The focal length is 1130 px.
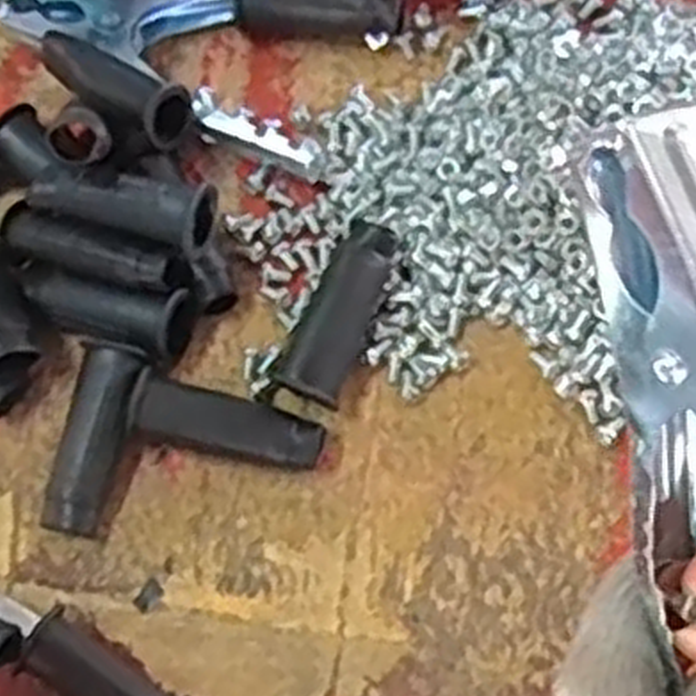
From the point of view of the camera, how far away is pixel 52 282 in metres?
0.38

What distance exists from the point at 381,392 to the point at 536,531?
0.219 feet

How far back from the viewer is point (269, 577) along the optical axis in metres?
0.35

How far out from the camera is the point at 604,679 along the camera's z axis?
0.23 metres

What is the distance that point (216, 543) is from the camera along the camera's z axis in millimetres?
357

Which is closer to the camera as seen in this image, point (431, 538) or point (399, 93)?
point (431, 538)

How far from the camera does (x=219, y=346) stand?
38.3cm

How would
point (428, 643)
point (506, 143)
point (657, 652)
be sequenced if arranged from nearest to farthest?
point (657, 652) → point (428, 643) → point (506, 143)

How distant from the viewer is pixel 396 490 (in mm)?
363

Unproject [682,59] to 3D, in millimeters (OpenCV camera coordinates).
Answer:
(118, -102, 397)

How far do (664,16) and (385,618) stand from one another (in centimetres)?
24.5

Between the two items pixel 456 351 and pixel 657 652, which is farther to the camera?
pixel 456 351

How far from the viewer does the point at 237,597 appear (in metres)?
0.35

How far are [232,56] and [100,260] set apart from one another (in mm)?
107

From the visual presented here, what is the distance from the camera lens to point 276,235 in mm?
393

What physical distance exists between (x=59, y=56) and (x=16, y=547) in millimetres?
171

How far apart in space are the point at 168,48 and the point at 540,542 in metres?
0.23

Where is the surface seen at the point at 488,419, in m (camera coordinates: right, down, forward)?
(0.046, 0.023, 0.369)

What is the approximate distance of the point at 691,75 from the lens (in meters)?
0.39

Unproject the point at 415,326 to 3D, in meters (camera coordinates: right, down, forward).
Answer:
(0.023, -0.007, 0.377)

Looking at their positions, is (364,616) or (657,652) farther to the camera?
(364,616)

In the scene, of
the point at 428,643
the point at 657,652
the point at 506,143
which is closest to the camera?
the point at 657,652

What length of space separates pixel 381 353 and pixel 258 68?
0.13 metres
